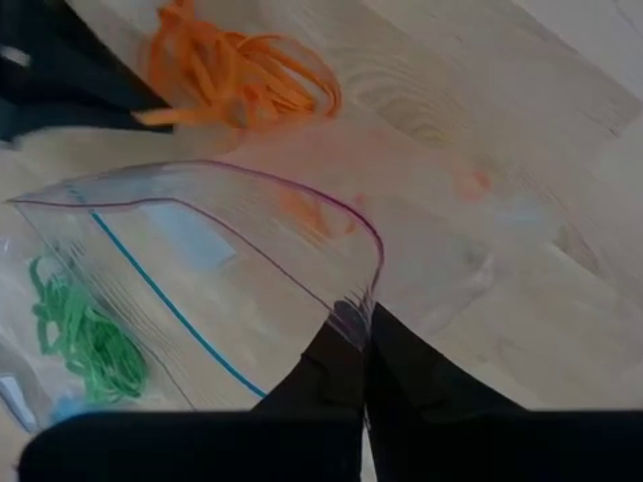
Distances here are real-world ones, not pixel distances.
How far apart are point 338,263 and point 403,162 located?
3.06 inches

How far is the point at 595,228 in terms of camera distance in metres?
0.251

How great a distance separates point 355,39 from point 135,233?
0.198 m

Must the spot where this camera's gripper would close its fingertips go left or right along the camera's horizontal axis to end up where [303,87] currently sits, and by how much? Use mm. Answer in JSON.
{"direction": "left", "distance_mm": 22}

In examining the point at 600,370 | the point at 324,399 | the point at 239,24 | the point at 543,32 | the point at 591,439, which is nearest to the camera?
the point at 591,439

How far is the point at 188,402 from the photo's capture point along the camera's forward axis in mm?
348

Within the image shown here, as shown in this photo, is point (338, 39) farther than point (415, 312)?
No

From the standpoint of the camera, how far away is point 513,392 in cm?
29.3

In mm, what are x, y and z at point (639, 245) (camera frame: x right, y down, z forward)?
(186, 3, 250)

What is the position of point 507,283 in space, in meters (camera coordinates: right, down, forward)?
(0.117, 0.027, 0.271)

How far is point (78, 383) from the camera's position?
0.364 meters

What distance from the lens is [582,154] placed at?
9.50 inches

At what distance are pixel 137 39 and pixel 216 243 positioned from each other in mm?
136

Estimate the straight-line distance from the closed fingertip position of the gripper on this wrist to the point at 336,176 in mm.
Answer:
173

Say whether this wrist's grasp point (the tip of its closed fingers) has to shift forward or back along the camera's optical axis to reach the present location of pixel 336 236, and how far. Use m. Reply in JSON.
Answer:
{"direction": "forward", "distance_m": 0.174}

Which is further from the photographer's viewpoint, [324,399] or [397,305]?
[397,305]

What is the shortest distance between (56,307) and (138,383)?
0.285 ft

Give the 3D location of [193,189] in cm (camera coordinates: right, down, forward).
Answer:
(-8.6, -3.4, 29.2)

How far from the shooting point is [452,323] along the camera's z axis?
286 millimetres

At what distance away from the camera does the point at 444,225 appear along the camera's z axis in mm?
268

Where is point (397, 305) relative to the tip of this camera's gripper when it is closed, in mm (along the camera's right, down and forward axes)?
(39, 23, 180)

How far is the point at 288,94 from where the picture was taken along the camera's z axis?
0.855 feet

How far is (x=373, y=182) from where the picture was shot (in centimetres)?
26.8

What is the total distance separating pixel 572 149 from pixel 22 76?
0.914 ft

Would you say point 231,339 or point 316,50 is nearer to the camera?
point 316,50

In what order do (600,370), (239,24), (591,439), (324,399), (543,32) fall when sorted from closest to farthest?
(591,439) → (324,399) → (543,32) → (239,24) → (600,370)

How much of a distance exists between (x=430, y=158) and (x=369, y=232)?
2.32 inches
